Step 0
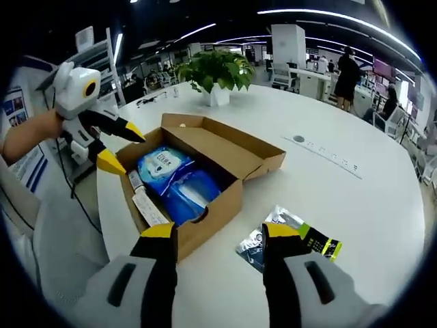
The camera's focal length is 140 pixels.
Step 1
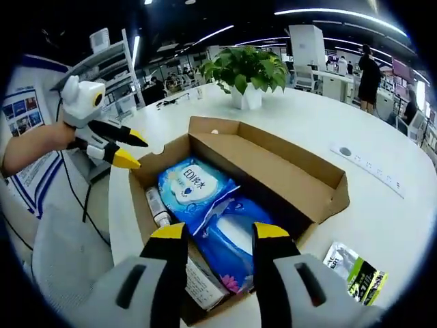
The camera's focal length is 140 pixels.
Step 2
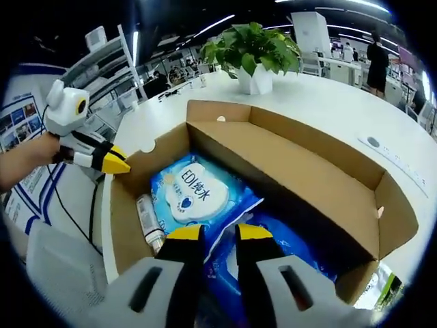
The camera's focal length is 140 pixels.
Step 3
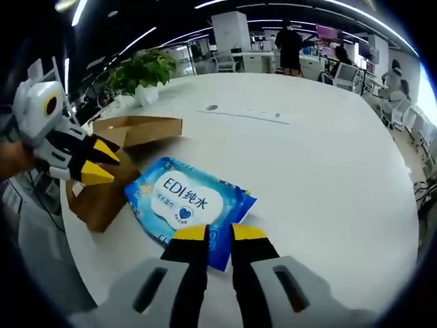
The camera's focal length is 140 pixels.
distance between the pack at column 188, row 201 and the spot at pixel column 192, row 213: 1.8cm
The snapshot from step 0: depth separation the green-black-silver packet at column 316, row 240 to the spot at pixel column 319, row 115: 35.9cm
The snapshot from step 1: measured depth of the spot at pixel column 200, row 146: 28.2cm
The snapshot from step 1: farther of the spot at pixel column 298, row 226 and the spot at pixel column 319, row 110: the spot at pixel column 319, row 110
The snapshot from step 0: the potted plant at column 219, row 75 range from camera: 54.8cm
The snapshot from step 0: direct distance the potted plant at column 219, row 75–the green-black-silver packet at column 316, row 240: 65.5cm
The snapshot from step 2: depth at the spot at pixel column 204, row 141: 19.7cm
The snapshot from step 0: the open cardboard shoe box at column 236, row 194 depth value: 20.9cm
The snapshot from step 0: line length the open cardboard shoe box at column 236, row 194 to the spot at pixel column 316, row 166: 25.3cm
